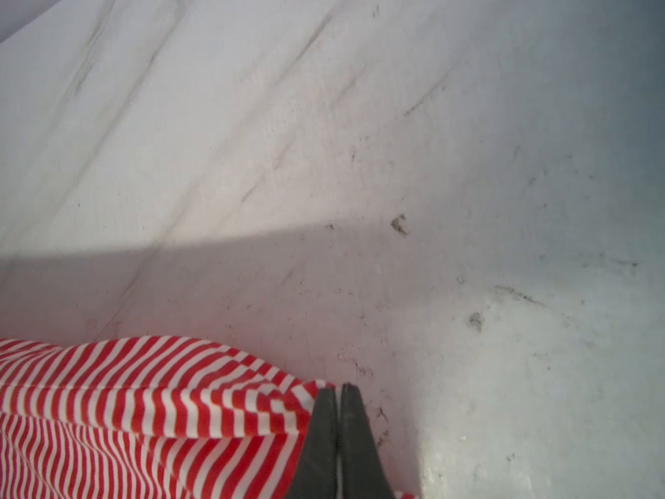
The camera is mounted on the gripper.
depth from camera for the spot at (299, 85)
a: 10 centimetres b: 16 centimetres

b

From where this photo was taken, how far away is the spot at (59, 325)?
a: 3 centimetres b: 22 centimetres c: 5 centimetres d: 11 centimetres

b

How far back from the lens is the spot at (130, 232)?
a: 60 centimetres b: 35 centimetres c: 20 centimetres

c

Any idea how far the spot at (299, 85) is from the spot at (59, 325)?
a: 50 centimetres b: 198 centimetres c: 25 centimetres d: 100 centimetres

c

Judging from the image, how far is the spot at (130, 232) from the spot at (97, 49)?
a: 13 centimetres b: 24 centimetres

a

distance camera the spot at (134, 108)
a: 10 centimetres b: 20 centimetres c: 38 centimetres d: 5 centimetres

b

